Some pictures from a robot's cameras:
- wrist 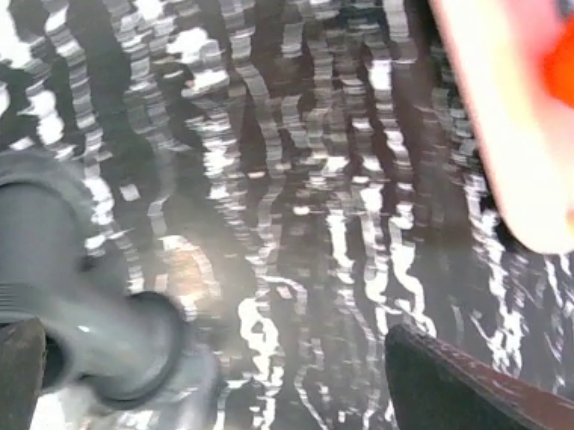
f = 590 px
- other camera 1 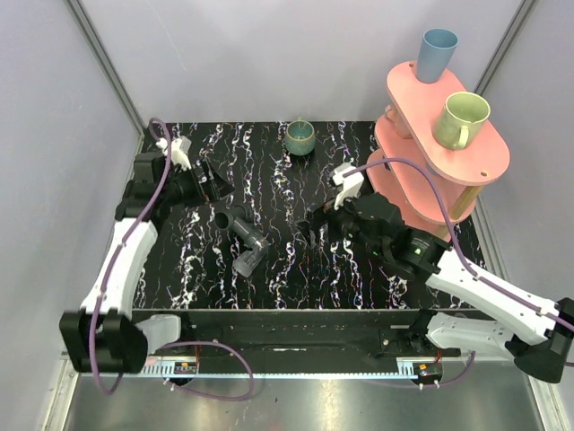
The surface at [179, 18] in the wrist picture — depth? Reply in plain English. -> About 0.404 metres.
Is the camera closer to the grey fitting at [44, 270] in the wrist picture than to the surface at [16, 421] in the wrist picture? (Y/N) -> N
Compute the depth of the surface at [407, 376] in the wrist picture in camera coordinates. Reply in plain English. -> About 0.133 metres.
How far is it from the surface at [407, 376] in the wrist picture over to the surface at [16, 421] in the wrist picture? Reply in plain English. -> Straight line: 0.088 metres.
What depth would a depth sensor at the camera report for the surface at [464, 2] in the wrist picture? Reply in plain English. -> About 0.576 metres.
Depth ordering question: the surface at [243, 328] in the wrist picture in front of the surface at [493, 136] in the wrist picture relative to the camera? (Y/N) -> Y
